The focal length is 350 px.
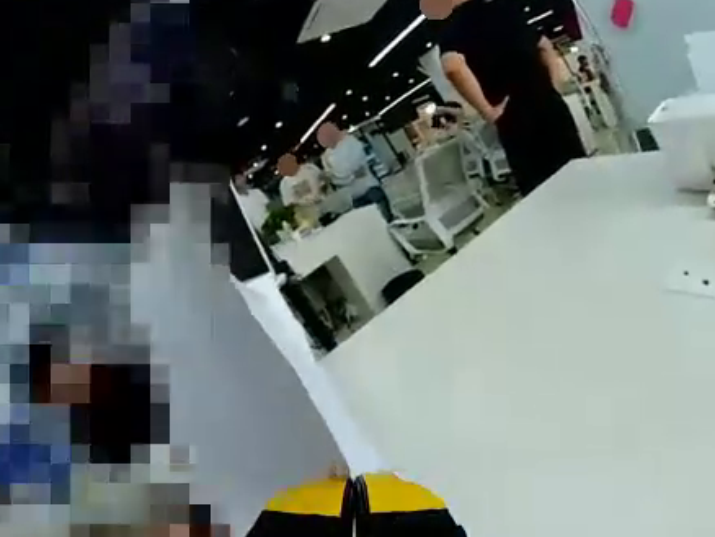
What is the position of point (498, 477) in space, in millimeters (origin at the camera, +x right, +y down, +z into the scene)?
(118, 167, 226)

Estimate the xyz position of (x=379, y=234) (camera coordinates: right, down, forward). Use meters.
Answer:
(0.136, -0.215, 2.129)

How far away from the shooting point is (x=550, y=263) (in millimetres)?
473

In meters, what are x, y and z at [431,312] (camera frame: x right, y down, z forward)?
(0.120, 0.070, 0.545)

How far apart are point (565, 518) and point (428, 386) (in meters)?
0.24

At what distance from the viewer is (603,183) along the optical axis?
2.040ft

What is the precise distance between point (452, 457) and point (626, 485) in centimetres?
16.3

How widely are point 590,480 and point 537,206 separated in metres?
0.66

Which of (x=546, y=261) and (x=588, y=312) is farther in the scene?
(x=546, y=261)

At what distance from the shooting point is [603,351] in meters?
0.27

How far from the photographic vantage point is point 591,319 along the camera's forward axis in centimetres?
32.3

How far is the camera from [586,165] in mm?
791

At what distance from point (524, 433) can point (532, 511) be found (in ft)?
0.26

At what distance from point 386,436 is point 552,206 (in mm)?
605

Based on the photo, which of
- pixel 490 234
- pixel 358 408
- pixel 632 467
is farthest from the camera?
pixel 490 234

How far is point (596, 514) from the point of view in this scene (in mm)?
146

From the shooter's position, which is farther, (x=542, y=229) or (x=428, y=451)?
(x=542, y=229)

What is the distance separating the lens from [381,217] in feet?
7.05

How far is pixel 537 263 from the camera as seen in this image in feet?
1.62

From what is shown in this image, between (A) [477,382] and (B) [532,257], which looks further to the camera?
(B) [532,257]

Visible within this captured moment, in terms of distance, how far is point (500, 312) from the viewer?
0.44 m

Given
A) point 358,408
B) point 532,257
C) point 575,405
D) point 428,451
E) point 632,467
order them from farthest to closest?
point 532,257 > point 358,408 > point 428,451 > point 575,405 > point 632,467

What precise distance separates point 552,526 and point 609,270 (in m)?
0.35
